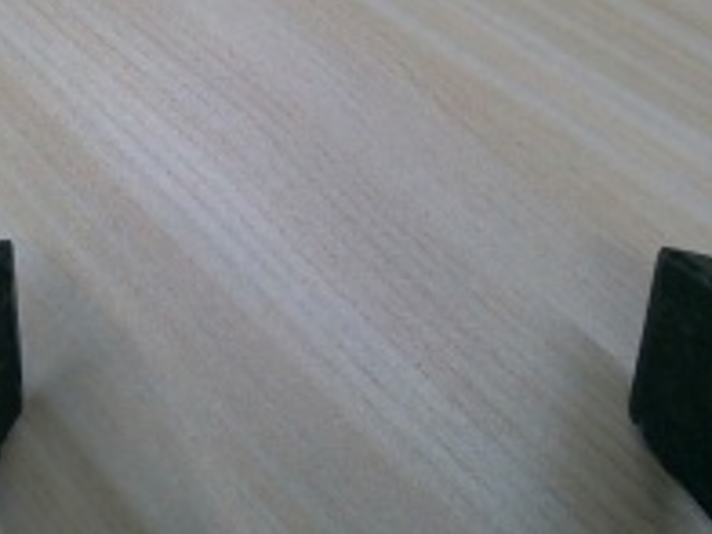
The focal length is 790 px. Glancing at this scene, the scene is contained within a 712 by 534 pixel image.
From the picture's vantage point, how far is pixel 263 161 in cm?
12.0

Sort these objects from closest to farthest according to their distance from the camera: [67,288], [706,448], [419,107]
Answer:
[706,448]
[67,288]
[419,107]

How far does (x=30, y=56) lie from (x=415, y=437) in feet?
0.279

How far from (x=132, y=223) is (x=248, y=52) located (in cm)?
3.7

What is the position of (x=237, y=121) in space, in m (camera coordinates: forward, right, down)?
(0.123, -0.019, -0.023)

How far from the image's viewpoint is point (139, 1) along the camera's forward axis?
0.131 metres

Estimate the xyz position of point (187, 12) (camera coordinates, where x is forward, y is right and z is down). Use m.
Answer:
(0.131, -0.029, -0.044)

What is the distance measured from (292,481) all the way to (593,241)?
0.186ft

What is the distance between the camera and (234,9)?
0.133 meters

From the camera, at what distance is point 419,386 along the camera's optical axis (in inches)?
4.25

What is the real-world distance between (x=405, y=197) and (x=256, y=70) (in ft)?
0.107

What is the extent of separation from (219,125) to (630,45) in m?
0.071

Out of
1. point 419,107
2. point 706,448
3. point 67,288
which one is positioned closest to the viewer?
point 706,448

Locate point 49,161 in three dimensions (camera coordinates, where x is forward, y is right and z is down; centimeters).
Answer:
(11.5, -4.7, -1.6)

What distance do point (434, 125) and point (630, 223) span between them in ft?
0.107

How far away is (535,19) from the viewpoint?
139 mm

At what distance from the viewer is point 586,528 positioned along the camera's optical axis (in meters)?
0.103

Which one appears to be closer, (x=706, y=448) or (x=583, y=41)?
(x=706, y=448)

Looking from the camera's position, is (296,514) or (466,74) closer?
(296,514)

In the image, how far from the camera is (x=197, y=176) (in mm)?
117

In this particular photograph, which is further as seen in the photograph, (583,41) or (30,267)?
(583,41)

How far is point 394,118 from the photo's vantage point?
0.415 ft

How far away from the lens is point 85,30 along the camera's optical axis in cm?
12.7
